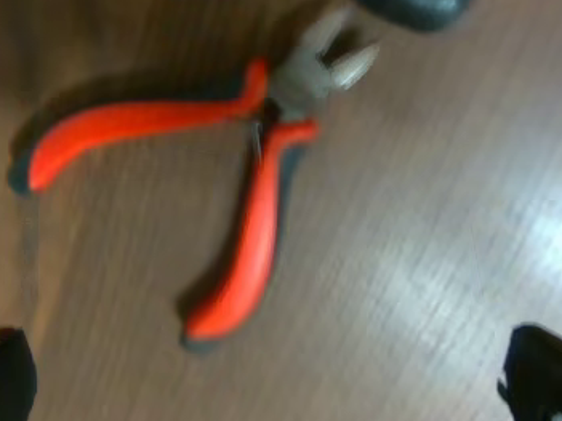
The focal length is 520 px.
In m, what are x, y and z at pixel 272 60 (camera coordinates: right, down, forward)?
(-0.002, -0.041, 0.140)

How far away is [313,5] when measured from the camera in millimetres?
134

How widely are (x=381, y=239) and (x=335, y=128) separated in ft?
0.119

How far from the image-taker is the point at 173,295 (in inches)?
6.66

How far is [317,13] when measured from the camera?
13.5 cm

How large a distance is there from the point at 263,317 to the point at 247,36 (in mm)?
87

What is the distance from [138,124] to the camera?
0.146 m

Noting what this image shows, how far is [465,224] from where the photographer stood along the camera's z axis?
0.153 m

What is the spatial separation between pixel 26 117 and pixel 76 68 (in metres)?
0.023

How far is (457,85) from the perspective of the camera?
0.139 m

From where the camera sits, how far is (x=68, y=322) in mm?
176

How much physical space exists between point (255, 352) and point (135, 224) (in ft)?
0.190

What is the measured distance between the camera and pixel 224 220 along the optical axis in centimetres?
15.8

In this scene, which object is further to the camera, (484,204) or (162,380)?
(162,380)

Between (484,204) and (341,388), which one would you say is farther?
(341,388)

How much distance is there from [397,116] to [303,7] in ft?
0.128

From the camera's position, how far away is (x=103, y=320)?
0.175m

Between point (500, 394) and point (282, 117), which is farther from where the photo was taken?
point (500, 394)

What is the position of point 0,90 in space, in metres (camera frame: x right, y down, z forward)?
(-0.083, -0.036, 0.149)

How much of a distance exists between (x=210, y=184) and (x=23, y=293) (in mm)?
78

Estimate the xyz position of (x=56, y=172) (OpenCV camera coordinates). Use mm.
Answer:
(-68, -12, 155)
